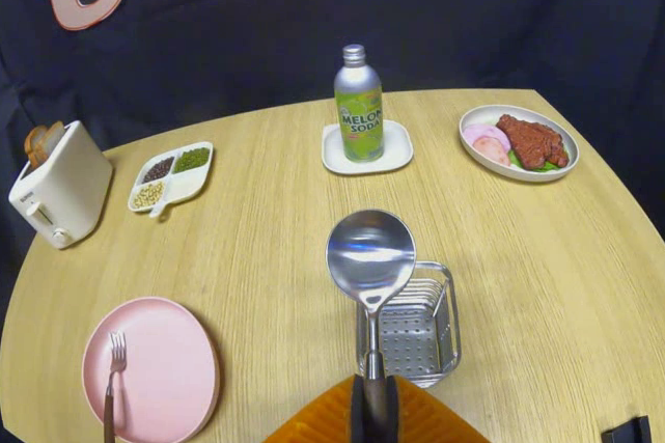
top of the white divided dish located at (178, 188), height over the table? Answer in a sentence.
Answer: The top of the white divided dish located at (178, 188) is 2.2 cm above the table.
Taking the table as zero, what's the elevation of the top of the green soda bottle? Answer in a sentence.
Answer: Measured up from the table, the highest point of the green soda bottle is at 18.4 cm.
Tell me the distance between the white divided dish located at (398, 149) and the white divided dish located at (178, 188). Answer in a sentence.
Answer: The distance of the white divided dish located at (398, 149) from the white divided dish located at (178, 188) is about 34.8 cm.
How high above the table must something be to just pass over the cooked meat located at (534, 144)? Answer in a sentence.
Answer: Measured up from the table, the highest point of the cooked meat located at (534, 144) is at 3.3 cm.
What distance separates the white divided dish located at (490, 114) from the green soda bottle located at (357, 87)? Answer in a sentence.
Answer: As the crow flies, the white divided dish located at (490, 114) to the green soda bottle located at (357, 87) is 26.4 cm.
